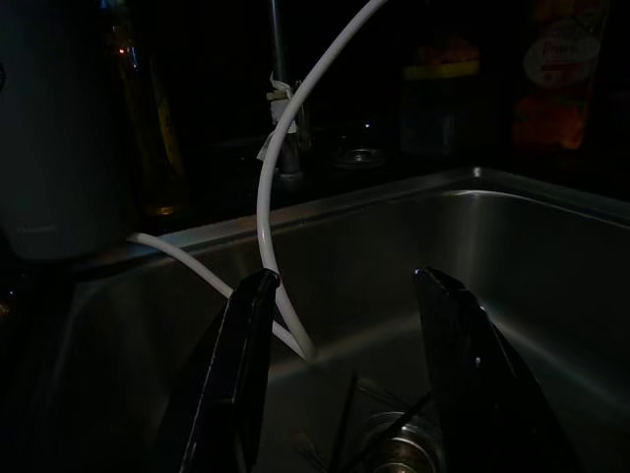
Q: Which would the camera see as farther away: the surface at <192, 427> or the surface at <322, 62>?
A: the surface at <322, 62>
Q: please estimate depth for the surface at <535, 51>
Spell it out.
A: forty-nine centimetres
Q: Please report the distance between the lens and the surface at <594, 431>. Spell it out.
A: forty centimetres
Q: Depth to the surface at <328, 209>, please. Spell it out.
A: forty-six centimetres
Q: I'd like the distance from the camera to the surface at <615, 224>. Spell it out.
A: thirty-nine centimetres
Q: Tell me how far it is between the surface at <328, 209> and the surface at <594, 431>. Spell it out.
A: thirty-five centimetres
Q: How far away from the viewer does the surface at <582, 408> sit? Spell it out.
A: forty-one centimetres
